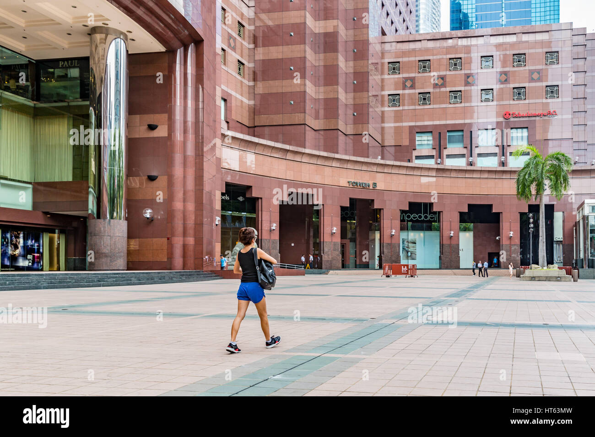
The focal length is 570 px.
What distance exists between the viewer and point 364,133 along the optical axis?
59.5 metres

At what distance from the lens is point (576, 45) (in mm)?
67812

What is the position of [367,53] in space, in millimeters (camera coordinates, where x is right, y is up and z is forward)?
(7347, 17255, 59656)

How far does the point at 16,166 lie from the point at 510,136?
168 ft

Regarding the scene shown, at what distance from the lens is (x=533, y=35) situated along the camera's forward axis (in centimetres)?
6494

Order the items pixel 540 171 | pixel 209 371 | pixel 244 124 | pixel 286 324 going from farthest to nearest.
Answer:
1. pixel 244 124
2. pixel 540 171
3. pixel 286 324
4. pixel 209 371

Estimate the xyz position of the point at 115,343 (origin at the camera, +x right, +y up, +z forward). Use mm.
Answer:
(-2715, -1870, 8492)

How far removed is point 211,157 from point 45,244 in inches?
443

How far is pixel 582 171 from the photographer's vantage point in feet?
183

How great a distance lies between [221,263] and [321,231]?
43.3 ft

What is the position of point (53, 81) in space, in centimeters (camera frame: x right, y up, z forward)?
(-1486, 839, 3478)

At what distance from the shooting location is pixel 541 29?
6481cm

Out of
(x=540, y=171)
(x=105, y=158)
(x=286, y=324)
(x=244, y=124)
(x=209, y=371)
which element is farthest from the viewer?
(x=244, y=124)

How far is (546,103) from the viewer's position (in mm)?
63844

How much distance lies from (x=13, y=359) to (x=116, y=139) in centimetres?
2467

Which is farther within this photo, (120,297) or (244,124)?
(244,124)

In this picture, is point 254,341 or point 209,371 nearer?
point 209,371

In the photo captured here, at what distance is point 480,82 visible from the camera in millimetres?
65438

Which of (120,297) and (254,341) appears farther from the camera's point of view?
(120,297)

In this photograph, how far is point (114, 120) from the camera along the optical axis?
30203 mm

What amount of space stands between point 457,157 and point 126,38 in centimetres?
4380

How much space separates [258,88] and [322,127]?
288 inches

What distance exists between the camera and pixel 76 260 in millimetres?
35219
